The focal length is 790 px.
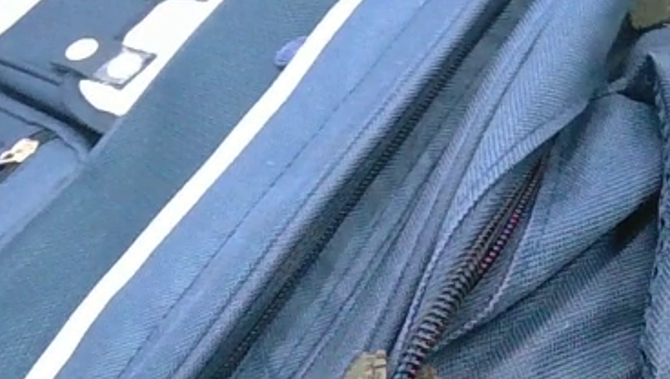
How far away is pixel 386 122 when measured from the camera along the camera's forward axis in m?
0.214

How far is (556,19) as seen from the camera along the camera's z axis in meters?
0.175

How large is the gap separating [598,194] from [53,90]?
0.286m

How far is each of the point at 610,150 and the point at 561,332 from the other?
41mm

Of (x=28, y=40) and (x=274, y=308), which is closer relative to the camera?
(x=274, y=308)

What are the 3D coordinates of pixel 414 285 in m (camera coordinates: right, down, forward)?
(0.014, 0.017, 0.138)

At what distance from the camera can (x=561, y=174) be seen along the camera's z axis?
6.15 inches

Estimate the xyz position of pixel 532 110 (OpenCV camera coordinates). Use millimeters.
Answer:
(39, -15, 155)

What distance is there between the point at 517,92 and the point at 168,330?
10.2 cm

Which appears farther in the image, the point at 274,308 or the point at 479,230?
the point at 274,308

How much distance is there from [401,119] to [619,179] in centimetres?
7.5

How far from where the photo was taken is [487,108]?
15.8 centimetres

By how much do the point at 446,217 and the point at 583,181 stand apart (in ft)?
0.111

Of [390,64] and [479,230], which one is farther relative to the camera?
[390,64]

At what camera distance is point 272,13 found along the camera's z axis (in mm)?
308

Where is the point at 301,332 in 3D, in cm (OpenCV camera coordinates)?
(-0.8, 3.5, 19.3)

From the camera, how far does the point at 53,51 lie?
0.398m

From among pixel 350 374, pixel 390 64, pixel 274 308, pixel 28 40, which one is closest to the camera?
pixel 350 374

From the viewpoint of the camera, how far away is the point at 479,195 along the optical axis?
0.141m

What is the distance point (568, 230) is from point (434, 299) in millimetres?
35

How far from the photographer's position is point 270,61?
29.0cm

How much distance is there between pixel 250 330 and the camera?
195 mm

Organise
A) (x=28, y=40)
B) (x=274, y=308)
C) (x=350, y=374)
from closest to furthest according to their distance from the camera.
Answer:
(x=350, y=374) < (x=274, y=308) < (x=28, y=40)
